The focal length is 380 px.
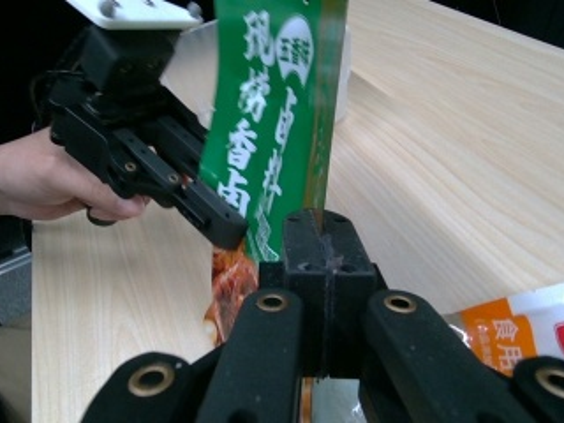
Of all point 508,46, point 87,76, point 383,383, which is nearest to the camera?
point 383,383

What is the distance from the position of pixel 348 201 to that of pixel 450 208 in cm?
8.2

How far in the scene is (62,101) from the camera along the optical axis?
0.682ft

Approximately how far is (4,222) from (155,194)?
1242 mm

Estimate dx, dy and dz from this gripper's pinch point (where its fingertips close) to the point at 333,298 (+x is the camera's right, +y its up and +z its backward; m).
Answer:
(0.004, -0.011, 0.036)

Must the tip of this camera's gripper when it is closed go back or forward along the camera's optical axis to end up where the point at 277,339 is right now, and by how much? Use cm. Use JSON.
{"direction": "back", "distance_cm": 5.1}

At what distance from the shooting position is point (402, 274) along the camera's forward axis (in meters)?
0.28

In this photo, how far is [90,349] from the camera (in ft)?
0.91

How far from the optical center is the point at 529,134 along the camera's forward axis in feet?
1.16

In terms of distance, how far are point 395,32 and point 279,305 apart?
0.56m

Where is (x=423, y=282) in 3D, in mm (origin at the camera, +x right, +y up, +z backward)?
(100, -50, -271)

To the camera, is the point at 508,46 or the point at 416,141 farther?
the point at 508,46

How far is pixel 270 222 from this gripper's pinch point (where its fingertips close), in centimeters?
6.9

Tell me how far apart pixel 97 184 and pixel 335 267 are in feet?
0.68

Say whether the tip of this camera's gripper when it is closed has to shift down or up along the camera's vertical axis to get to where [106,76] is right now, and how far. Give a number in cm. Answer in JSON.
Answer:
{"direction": "up", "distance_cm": 7.8}

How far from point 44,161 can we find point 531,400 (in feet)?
0.89

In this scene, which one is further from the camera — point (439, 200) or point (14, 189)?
point (439, 200)

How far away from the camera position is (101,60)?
0.649 feet

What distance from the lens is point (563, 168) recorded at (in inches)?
12.65

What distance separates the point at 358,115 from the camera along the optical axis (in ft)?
1.37

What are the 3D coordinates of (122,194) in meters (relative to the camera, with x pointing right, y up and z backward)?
(-0.086, 0.009, -0.205)

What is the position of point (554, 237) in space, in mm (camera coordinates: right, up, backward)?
(197, -18, -279)

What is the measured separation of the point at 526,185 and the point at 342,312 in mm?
306

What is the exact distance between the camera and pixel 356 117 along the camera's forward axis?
415 mm

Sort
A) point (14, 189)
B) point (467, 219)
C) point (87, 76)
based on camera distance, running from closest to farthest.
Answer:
point (87, 76), point (14, 189), point (467, 219)

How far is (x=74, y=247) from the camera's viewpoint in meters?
0.35

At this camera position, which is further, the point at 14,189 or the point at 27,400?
the point at 27,400
